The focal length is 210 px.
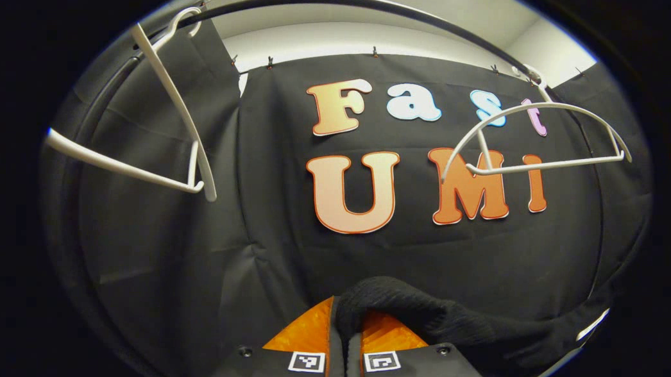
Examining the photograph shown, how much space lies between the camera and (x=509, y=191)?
1.934ft

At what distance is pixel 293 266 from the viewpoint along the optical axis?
28.15 inches

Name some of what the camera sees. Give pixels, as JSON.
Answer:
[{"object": "bare white hanger", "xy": [176, 100]}]

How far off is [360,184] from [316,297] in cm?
51.2

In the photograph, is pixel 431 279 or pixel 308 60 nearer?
pixel 431 279

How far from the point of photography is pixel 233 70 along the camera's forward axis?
0.815 m

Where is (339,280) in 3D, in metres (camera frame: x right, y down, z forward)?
(0.012, 0.372, 0.665)

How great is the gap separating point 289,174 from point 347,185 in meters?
0.236

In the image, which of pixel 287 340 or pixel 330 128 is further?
pixel 330 128

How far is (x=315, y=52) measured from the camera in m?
0.913

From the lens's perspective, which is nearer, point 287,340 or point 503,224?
point 287,340

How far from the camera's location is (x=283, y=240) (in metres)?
0.736

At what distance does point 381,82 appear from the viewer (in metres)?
0.799

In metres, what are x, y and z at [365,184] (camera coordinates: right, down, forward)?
(0.107, -0.015, 0.718)

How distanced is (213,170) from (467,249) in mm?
978

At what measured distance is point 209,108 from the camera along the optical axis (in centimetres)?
64.1

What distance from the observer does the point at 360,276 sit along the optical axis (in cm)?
65.0

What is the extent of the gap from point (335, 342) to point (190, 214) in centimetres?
64.4
